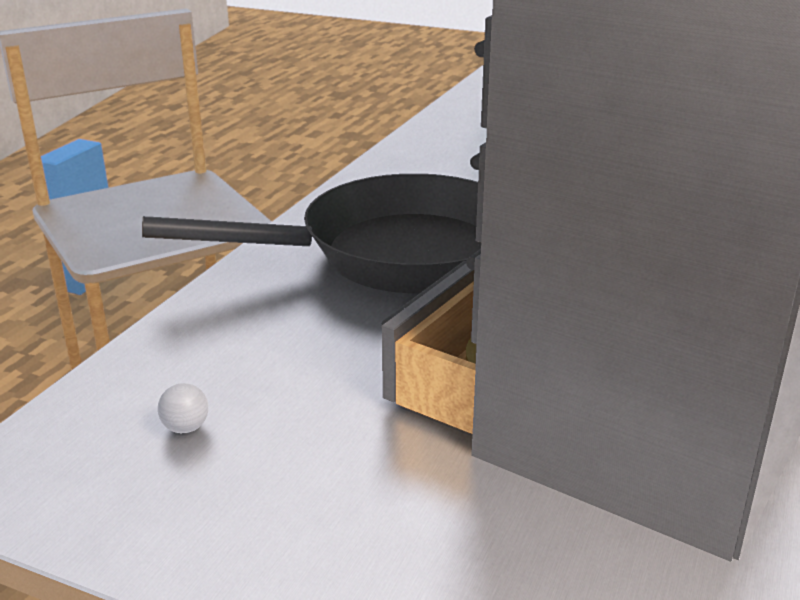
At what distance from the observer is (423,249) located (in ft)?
3.40

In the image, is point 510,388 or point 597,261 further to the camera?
point 510,388

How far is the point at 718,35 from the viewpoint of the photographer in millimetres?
496

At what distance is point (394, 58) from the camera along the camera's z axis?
4.98 meters

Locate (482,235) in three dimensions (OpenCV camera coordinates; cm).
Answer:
(5.6, -4.4, 63.7)

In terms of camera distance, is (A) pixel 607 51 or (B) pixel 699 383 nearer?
(A) pixel 607 51

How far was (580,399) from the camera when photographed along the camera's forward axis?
648 mm

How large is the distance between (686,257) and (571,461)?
7.44 inches

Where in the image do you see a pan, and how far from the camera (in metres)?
(366, 229), 1.082 metres

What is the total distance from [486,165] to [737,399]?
0.706 feet

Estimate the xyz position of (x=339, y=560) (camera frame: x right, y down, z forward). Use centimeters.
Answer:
(-4.1, 17.6, 63.3)

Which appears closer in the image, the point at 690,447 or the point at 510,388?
the point at 690,447

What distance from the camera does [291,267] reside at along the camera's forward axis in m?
1.01

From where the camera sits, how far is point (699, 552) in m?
0.64

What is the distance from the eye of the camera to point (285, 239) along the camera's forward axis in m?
0.98

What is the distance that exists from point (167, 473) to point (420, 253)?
0.42 metres

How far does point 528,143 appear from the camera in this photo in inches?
23.15

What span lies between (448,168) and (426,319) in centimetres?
52.1
